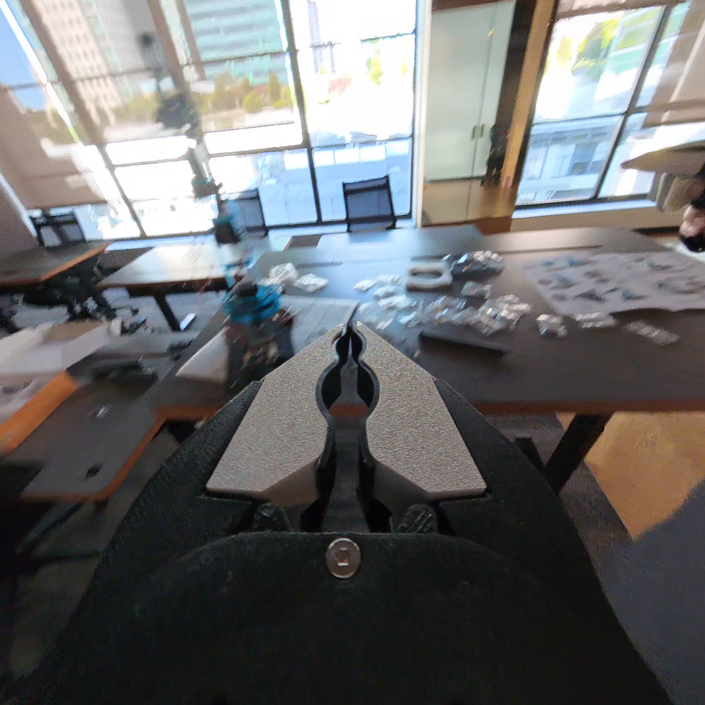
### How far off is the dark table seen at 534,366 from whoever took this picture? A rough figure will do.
50 centimetres

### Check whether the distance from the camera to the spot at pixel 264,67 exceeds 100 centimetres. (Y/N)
Y

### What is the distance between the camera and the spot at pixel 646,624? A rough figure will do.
24 centimetres

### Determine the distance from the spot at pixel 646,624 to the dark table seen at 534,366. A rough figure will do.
34 centimetres

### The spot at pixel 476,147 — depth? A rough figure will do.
276 centimetres

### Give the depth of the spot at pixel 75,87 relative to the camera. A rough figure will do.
310 centimetres

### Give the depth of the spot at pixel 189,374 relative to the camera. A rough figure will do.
56 centimetres

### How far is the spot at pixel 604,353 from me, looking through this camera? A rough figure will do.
51 centimetres

